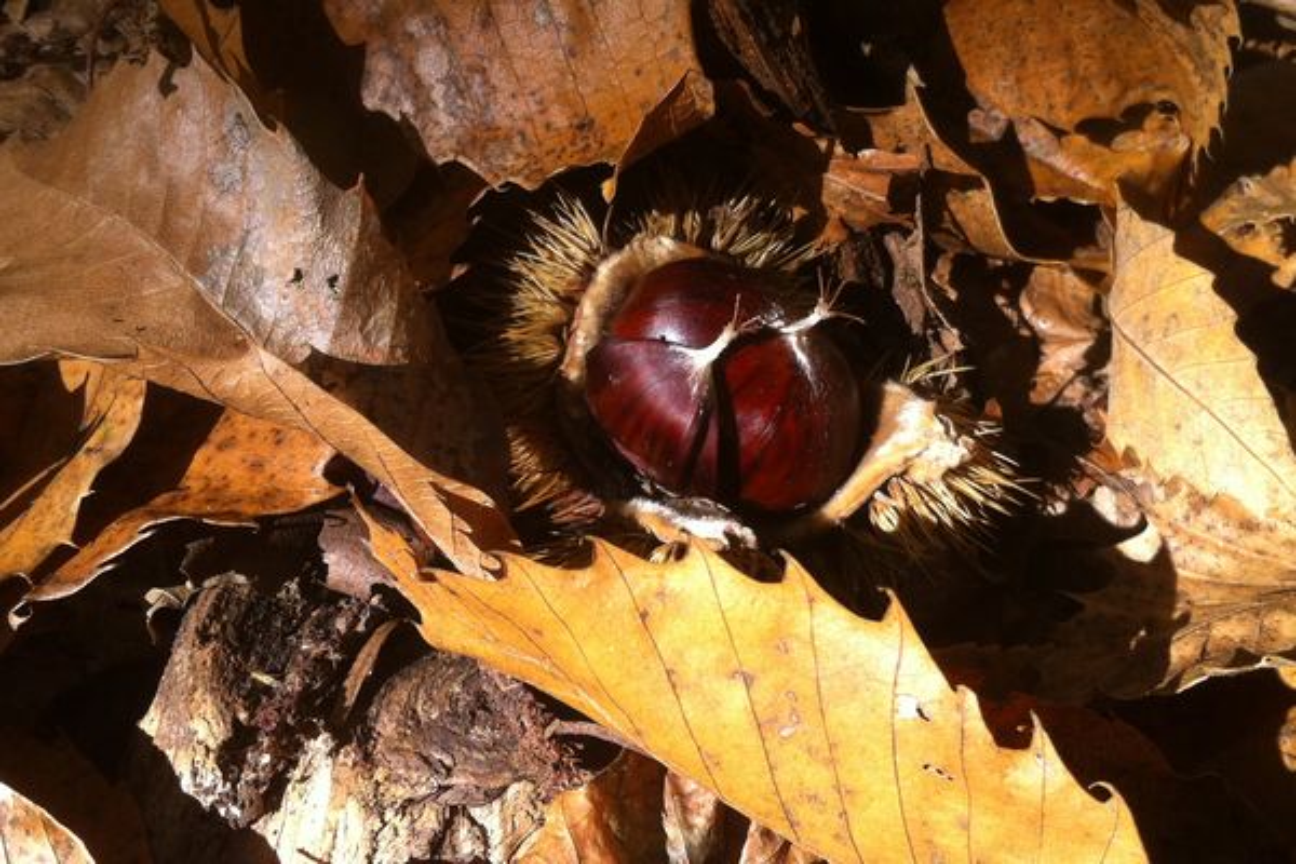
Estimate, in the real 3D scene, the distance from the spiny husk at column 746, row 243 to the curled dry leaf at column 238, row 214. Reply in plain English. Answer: About 2.5 inches apart.
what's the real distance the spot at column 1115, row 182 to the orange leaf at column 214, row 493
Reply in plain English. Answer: Roughly 4.4 inches.
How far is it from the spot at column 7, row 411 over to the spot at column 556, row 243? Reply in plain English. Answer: It comes to 2.6 inches.
